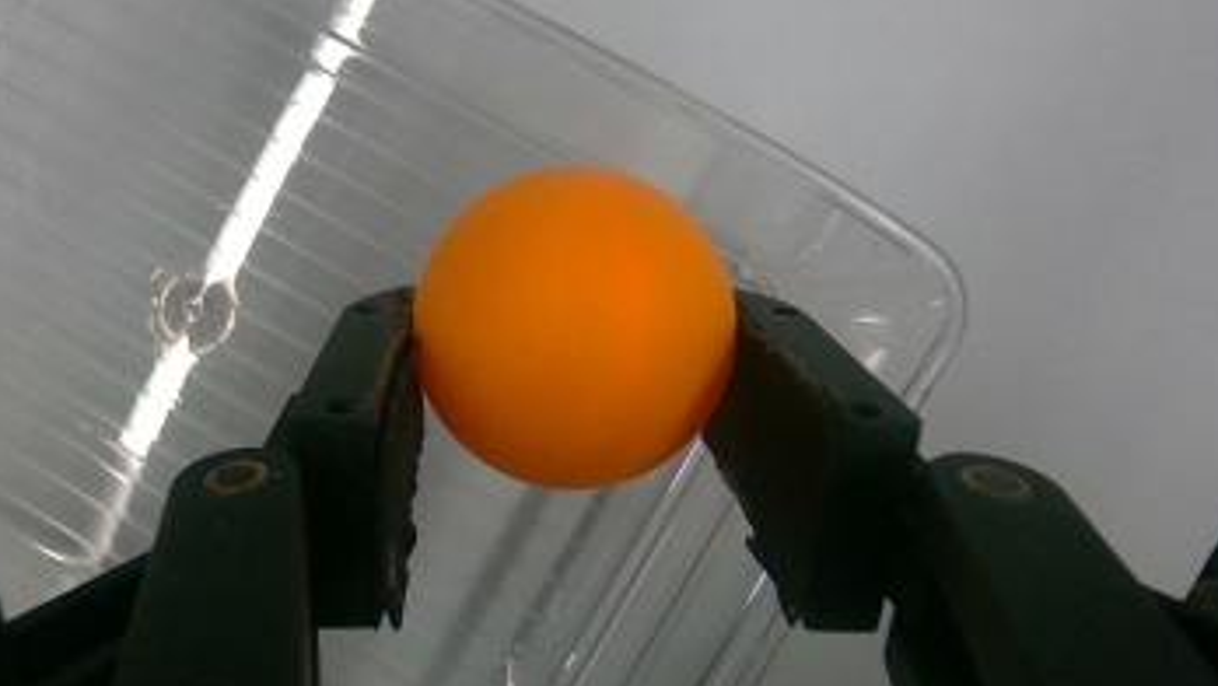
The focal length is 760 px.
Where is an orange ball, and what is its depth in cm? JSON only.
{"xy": [575, 313], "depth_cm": 7.6}
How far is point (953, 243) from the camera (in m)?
0.189
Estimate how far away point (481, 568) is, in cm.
19.8
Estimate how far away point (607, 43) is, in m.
0.189
